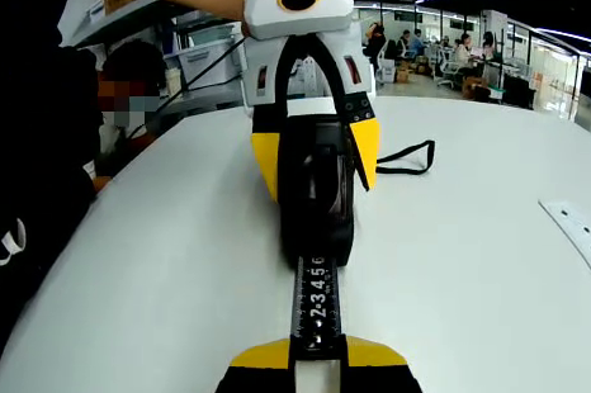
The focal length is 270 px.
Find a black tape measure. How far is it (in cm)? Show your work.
Location: (317, 312)
Opposite edges: (293, 308), (339, 308)
Apparent size = 339 − 293 = 46 px
True size ≈ 2.4 cm
Distance = focal length × true size / apparent size = 270 × 2.4 / 46 = 14.1 cm
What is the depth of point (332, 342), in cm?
11.6
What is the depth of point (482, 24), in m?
3.99
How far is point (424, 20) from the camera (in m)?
4.51
